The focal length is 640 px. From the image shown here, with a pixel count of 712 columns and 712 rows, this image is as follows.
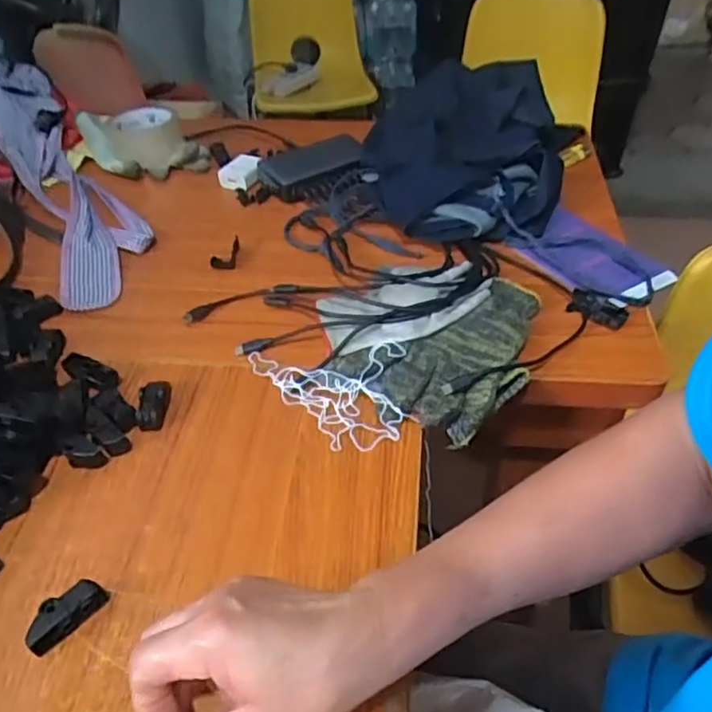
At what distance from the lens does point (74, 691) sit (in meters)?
0.359

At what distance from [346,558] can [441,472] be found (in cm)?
26.8

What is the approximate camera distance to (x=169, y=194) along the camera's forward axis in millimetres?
742

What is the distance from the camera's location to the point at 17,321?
0.576m

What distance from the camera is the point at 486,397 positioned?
485mm

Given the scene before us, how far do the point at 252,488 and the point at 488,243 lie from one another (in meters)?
0.360

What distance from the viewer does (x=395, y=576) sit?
332 mm

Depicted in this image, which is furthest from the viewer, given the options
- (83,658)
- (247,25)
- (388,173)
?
(247,25)

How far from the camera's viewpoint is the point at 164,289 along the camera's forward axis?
619 millimetres

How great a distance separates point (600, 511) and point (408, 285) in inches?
11.03

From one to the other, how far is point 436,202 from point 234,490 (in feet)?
1.223

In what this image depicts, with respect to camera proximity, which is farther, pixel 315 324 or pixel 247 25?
pixel 247 25

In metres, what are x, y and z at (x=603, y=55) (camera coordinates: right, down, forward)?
(0.689, -0.838, 1.759)

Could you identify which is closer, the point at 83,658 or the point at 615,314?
the point at 83,658

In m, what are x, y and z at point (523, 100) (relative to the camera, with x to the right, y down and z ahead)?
(0.209, -0.319, 0.790)

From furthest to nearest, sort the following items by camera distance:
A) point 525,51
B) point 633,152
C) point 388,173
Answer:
point 633,152, point 525,51, point 388,173

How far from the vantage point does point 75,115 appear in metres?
0.828

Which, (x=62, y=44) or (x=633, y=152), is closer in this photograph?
(x=62, y=44)

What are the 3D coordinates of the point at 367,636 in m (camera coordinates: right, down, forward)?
(0.006, 0.134, 0.304)

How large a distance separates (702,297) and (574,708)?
47.4 centimetres

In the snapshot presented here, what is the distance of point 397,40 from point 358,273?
241.4 cm

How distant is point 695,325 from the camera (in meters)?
0.706

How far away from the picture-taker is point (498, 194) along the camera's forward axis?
26.42 inches
